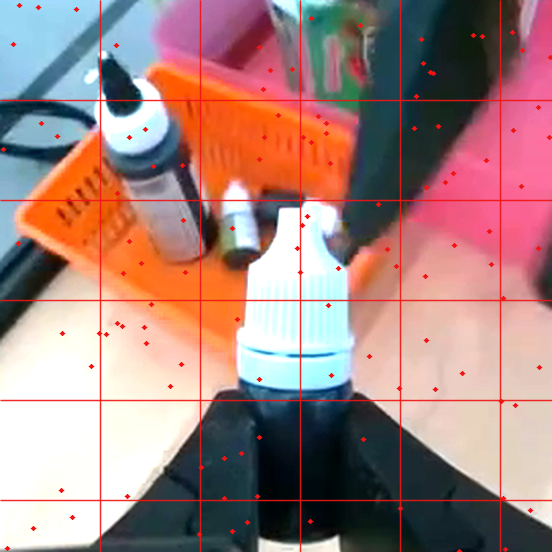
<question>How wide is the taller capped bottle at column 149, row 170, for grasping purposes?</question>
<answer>3.1 centimetres</answer>
